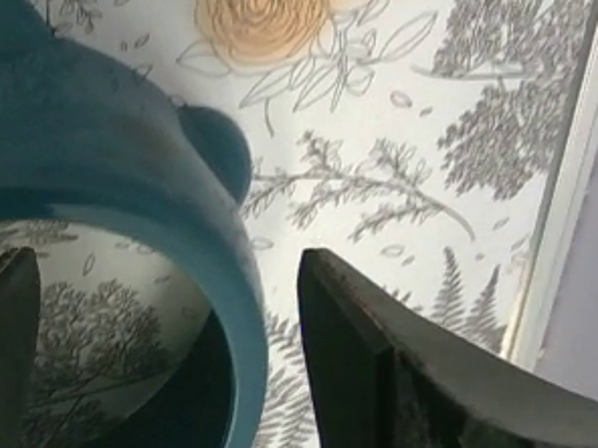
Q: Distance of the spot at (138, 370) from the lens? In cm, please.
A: 26.5 cm
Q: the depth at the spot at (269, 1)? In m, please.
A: 0.210 m
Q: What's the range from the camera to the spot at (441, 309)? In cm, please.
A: 31.3 cm
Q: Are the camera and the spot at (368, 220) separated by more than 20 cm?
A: Yes
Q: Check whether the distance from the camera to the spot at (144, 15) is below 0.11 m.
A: No
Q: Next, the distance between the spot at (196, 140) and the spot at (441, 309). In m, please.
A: 0.135 m
